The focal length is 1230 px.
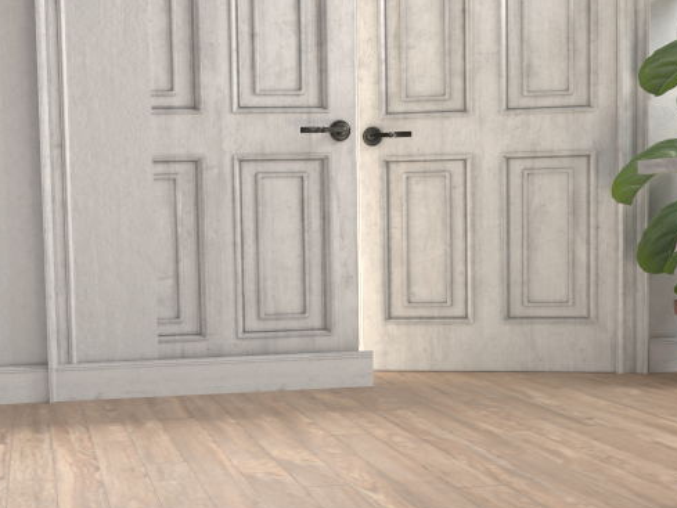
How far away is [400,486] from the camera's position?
3022mm

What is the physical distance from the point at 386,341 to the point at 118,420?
150 centimetres

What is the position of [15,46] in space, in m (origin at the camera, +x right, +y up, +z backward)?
(-1.17, 0.75, -4.42)

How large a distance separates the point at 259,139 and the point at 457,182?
0.93 meters

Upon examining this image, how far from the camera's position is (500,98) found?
5076 millimetres

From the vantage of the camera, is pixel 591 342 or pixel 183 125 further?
pixel 591 342

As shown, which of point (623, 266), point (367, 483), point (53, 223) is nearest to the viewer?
point (367, 483)

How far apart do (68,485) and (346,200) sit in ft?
6.60

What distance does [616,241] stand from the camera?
16.5 ft

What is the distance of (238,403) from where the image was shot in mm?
4367

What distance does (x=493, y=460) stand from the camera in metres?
3.33

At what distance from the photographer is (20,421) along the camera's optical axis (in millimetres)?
4035

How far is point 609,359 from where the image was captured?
506 centimetres

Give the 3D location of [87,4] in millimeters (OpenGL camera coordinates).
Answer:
(-915, 908, -4478)

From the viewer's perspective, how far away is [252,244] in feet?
15.4

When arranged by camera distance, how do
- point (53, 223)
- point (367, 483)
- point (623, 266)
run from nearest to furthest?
point (367, 483)
point (53, 223)
point (623, 266)

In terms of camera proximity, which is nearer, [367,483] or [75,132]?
[367,483]

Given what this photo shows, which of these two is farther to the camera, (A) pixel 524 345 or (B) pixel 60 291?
(A) pixel 524 345

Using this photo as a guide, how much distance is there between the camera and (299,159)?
15.5ft

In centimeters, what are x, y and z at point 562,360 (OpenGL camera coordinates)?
(91, -44, -508)

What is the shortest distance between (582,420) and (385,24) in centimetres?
200

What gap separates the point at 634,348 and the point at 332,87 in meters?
1.62

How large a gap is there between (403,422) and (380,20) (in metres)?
1.93
